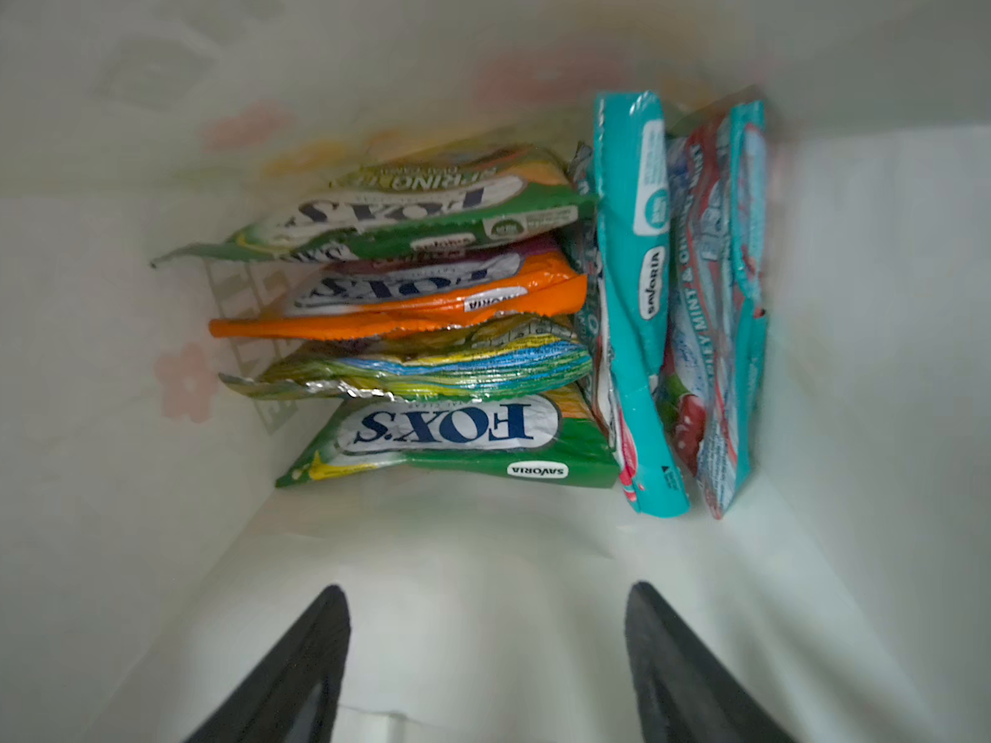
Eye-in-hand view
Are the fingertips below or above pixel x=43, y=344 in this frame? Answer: below
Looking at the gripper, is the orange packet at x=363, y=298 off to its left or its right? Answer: left
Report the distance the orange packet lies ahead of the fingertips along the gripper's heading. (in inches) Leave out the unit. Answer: 4
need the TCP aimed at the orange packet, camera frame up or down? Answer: up
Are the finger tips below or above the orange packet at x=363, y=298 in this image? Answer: below
